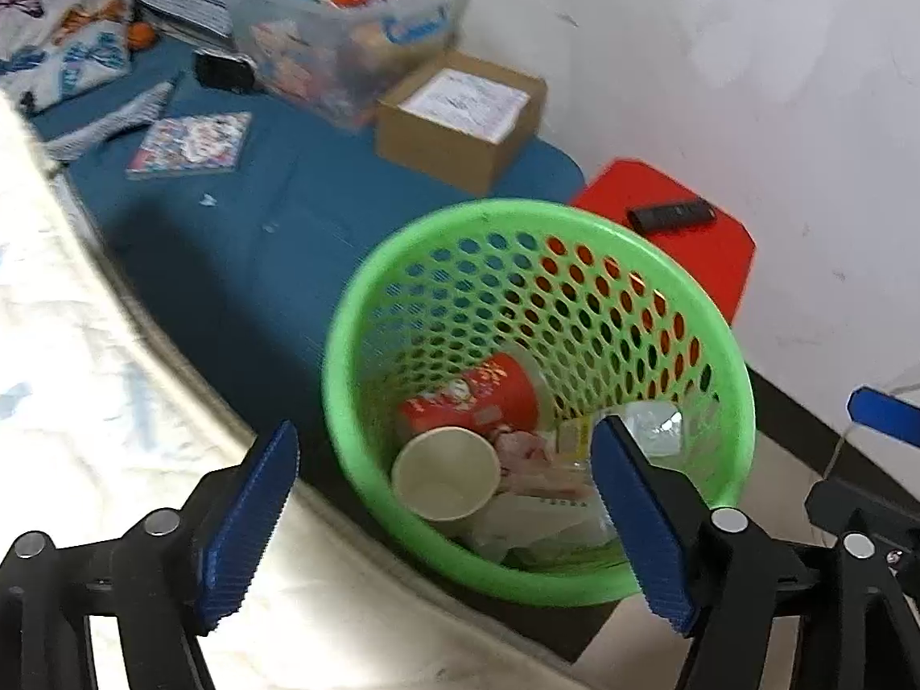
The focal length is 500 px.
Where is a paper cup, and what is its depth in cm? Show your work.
Position in the image: (447, 473)
Edges: (405, 444), (487, 503)
Span in the image = sqrt((487 - 405)^2 + (503 - 444)^2) = 101 px
True span: about 6.9 cm
Depth = focal length * true span / span in the image = 500 * 6.9 / 101 = 34.2 cm
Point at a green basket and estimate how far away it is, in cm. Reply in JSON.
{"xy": [354, 393], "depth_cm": 25.6}
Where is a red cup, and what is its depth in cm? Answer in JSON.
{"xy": [483, 397], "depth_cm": 38.5}
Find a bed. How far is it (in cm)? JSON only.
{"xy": [249, 232], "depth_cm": 66.9}
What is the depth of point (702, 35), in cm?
60.6
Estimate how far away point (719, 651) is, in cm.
4.4
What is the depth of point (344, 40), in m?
0.712
